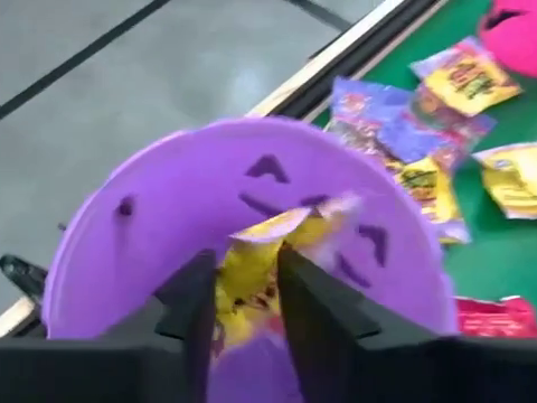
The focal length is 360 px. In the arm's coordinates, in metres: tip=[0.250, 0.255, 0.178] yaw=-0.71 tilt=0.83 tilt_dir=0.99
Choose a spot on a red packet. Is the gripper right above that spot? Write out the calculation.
Red packet: at (505, 318)
Where the gripper would land: (252, 270)
Gap right in the image ≈ 0.165 m
Gap up in the image ≈ 0.009 m (measured parallel to the ground, though from here the point appears below the landing spot)
Image right, in the arm's axes = (cos(yaw), sin(yaw)) = (cos(-0.71), sin(-0.71)) = (0.758, -0.652)
Image up, in the arm's axes = (-sin(yaw), cos(yaw)) = (0.652, 0.758)
Move = gap right · image right + gap up · image up = 0.165 · (0.758, -0.652) + 0.009 · (0.652, 0.758) = (0.131, -0.101) m
Target = tip + move = (0.250, 0.255) + (0.131, -0.101) = (0.381, 0.154) m
Length of the move = √(0.131² + (-0.101)²) = 0.165 m
Lined up (within 0.02 m)? 0.165 ≥ 0.02, so no
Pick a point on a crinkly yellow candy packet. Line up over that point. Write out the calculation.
Crinkly yellow candy packet: at (527, 172)
Where the gripper would land: (252, 270)
Gap right in the image ≈ 0.209 m
Gap up in the image ≈ 0.115 m
Image right, in the arm's axes = (cos(yaw), sin(yaw)) = (cos(-0.71), sin(-0.71)) = (0.758, -0.652)
Image up, in the arm's axes = (-sin(yaw), cos(yaw)) = (0.652, 0.758)
Move = gap right · image right + gap up · image up = 0.209 · (0.758, -0.652) + 0.115 · (0.652, 0.758) = (0.233, -0.049) m
Target = tip + move = (0.250, 0.255) + (0.233, -0.049) = (0.483, 0.206) m
Length of the move = √(0.233² + (-0.049)²) = 0.238 m
Lined up before moving (within 0.02 m)? 0.238 ≥ 0.02, so no
